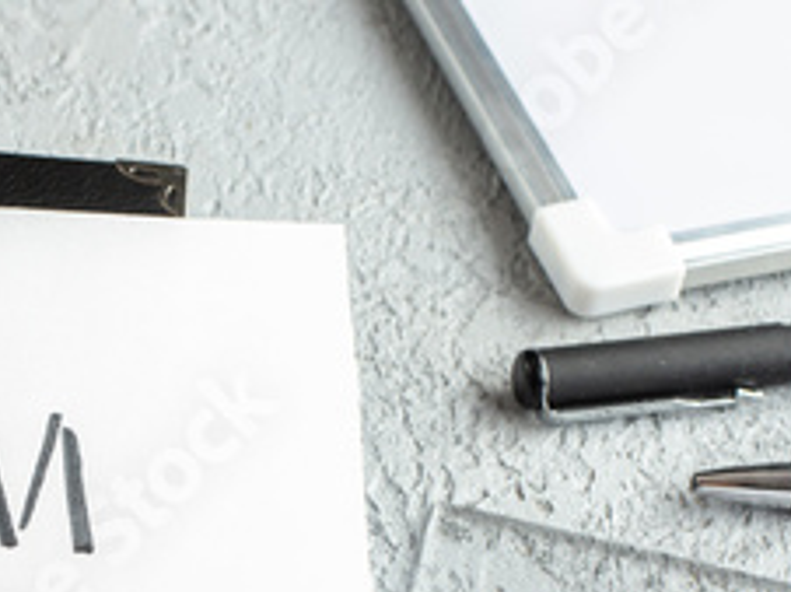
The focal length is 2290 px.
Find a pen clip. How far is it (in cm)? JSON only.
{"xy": [649, 404], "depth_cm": 49.0}
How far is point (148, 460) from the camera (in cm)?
46.6
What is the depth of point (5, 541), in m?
0.453
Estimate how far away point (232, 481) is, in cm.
46.8
